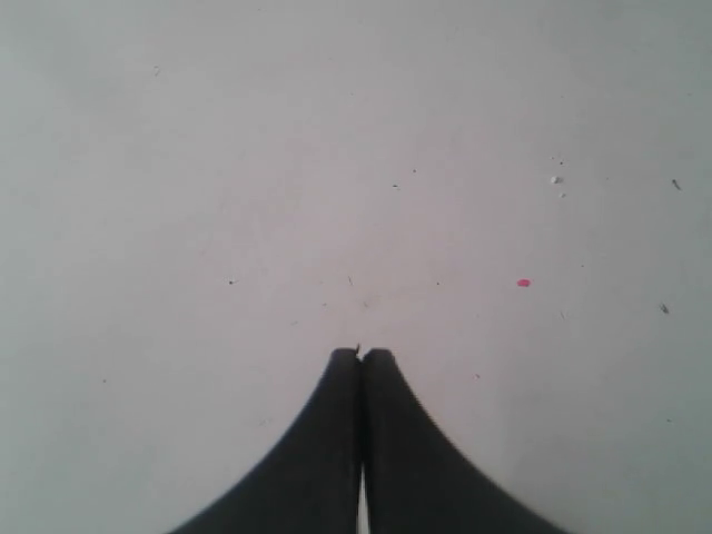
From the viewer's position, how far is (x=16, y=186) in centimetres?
39.2

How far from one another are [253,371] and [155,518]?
0.07m

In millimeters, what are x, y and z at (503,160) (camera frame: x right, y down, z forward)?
(85, -46, 312)

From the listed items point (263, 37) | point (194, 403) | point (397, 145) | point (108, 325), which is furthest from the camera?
point (263, 37)

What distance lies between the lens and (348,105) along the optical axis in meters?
0.38

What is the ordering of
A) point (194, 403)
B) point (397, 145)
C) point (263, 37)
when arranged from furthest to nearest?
1. point (263, 37)
2. point (397, 145)
3. point (194, 403)

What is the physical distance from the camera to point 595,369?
22.9 centimetres

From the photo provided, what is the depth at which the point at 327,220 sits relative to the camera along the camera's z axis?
30.9 cm

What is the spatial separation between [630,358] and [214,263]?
0.21 metres

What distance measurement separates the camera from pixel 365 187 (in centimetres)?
32.0

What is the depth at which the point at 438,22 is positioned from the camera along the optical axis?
0.42 m

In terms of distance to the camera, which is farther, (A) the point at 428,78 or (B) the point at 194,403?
(A) the point at 428,78

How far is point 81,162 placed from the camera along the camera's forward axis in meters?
0.39

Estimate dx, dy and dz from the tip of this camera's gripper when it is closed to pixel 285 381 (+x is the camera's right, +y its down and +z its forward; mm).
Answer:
(-33, 32, 132)

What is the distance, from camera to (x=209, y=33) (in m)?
0.48

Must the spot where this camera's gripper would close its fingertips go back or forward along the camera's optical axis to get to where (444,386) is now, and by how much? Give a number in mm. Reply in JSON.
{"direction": "forward", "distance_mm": 118}

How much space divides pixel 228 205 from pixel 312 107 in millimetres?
98

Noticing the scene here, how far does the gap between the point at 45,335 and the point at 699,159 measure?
358mm

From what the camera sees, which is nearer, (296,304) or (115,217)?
(296,304)

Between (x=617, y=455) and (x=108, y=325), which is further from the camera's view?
(x=108, y=325)

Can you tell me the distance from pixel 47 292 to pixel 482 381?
248 millimetres

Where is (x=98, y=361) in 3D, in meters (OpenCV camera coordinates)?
(-0.130, 0.060, 0.280)

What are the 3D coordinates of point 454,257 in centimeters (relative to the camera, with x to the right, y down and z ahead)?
(5.1, 0.8, 27.6)

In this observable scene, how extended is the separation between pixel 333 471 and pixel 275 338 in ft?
0.65

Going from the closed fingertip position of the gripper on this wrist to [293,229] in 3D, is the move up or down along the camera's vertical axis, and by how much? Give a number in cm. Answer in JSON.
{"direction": "up", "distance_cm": 3.9}

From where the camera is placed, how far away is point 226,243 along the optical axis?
313 millimetres

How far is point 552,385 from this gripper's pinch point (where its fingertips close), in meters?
0.14
